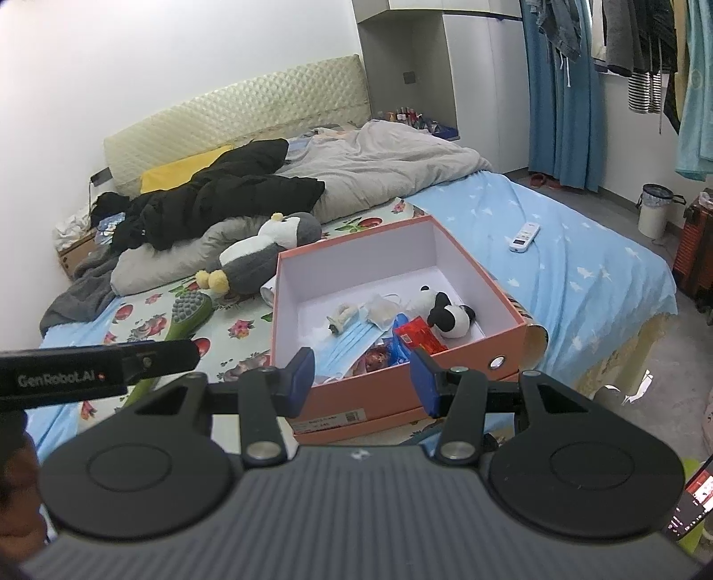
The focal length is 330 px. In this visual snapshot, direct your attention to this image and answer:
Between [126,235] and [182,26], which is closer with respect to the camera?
[126,235]

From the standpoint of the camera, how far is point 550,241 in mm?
684

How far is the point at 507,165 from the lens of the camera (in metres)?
2.303

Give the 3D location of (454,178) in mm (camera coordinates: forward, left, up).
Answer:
(1071, -315, 329)

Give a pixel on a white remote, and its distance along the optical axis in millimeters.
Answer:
(525,237), 706 millimeters

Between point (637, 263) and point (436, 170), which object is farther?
point (436, 170)

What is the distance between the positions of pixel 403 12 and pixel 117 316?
6.758ft

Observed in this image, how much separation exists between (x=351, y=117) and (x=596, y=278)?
6.467 feet

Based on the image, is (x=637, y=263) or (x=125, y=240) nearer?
(x=637, y=263)

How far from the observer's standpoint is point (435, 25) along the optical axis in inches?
64.37

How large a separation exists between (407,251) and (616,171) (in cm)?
217.7

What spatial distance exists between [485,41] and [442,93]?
0.510 m

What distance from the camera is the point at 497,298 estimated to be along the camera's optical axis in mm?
419

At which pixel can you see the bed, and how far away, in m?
(557, 250), 0.648 m

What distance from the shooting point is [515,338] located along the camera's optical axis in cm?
35.7

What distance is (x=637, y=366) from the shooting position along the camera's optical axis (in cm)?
66.1

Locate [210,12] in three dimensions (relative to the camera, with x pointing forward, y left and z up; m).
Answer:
(1.489, 1.003, 1.731)

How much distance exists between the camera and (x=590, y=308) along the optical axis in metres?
0.499

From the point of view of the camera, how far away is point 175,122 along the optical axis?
5.609ft
